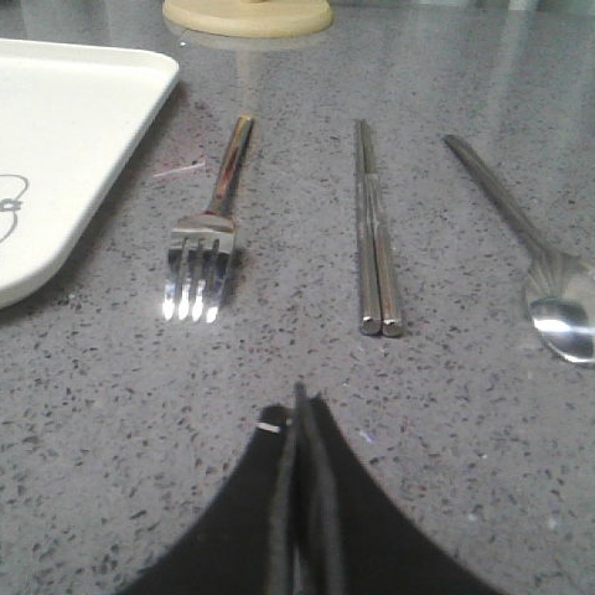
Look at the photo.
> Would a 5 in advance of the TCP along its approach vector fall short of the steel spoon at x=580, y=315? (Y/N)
N.
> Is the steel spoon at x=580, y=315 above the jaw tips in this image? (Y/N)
Y.
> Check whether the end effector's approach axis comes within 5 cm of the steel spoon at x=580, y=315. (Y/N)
N.
